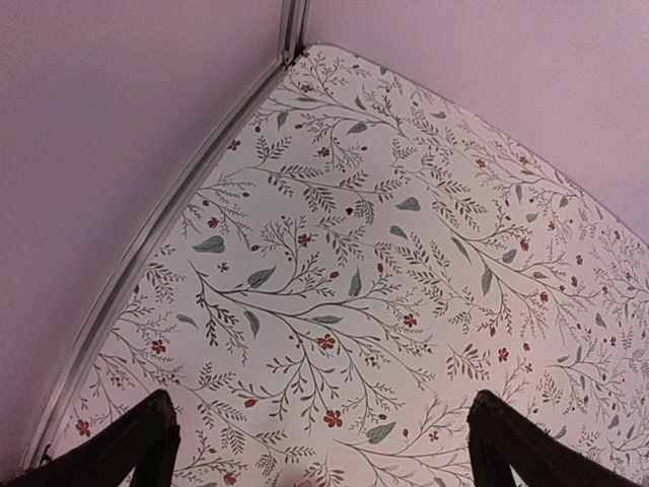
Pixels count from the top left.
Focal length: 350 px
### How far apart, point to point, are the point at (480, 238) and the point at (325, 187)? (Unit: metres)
about 0.200 metres

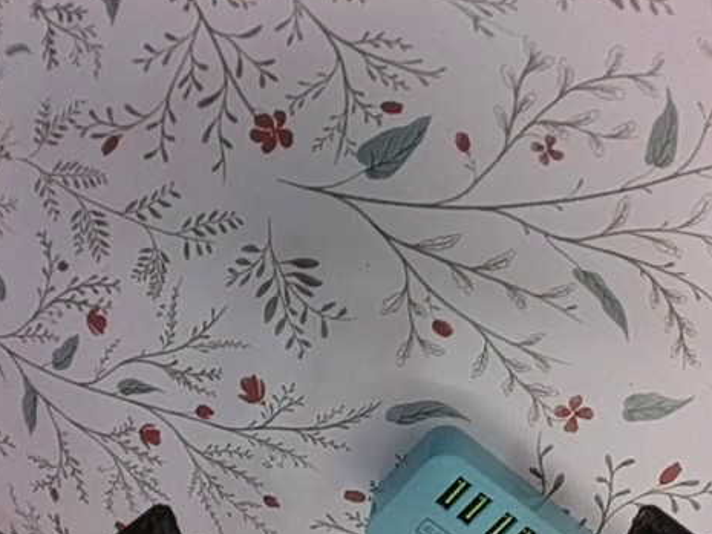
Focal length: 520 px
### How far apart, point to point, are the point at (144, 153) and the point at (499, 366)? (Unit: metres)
about 0.174 metres

